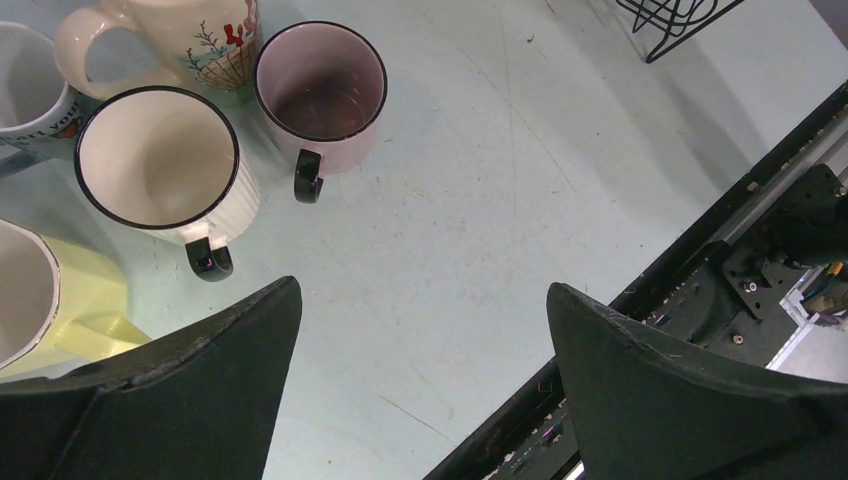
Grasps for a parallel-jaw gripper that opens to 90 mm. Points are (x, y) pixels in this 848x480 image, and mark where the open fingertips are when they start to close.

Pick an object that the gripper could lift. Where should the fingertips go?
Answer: [[171, 254], [255, 143]]

